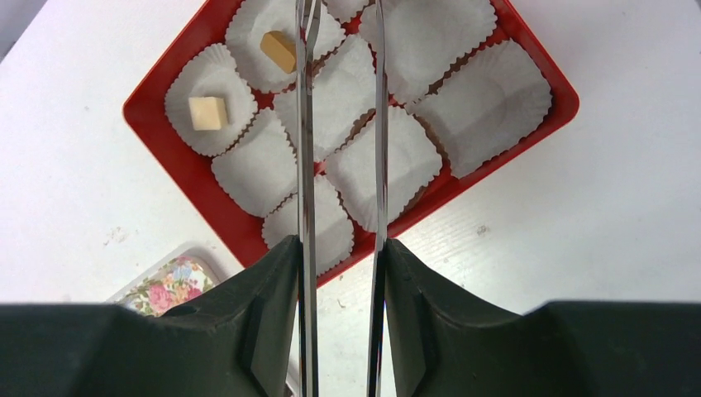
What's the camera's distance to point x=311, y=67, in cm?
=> 27.4 cm
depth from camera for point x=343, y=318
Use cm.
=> 34.2 cm
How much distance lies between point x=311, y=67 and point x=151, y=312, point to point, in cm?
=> 32.2 cm
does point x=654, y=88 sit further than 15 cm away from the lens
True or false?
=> true
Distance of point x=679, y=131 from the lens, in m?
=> 0.237 m
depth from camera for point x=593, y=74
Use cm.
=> 24.0 cm
